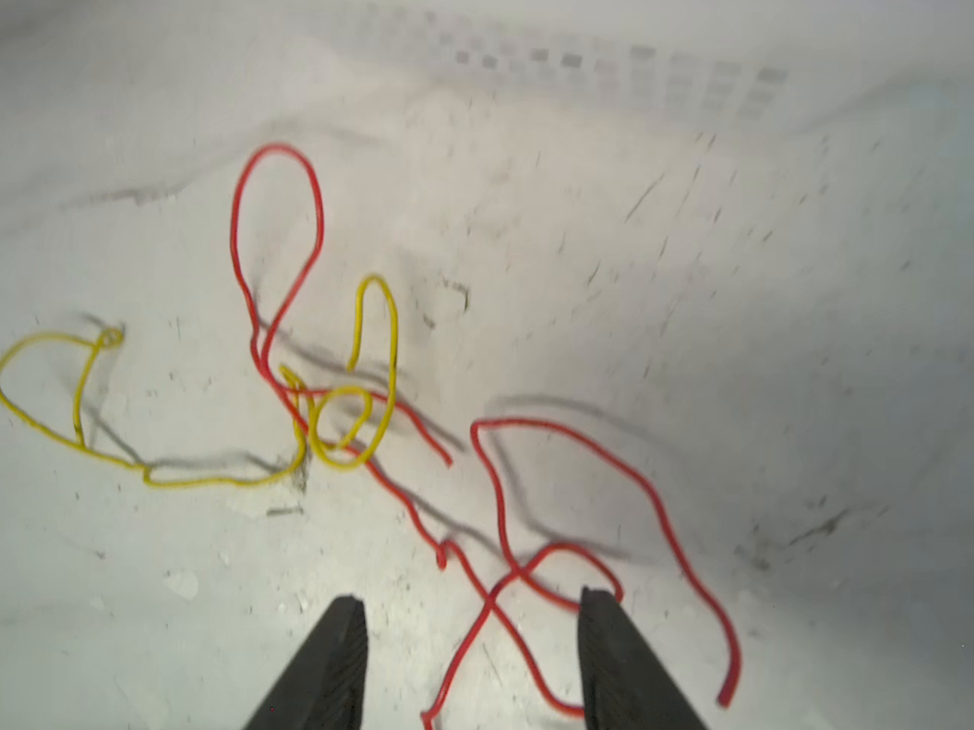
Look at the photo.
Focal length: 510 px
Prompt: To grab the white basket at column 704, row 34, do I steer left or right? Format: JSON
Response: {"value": "right"}

